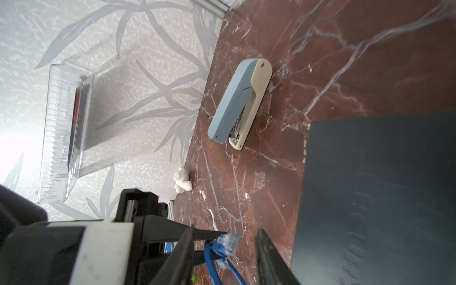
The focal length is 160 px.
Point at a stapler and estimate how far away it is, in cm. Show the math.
Location: (236, 111)
Endpoints: (224, 93), (258, 108)
Size in pixels = sqrt((258 - 224)^2 + (108 - 93)^2) = 37 px
Physical size: about 6.4 cm
Depth = focal length * physical size / size in pixels = 160 * 6.4 / 37 = 27.7 cm
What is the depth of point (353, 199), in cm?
12.7
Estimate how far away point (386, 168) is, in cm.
11.4
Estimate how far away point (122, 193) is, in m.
0.15
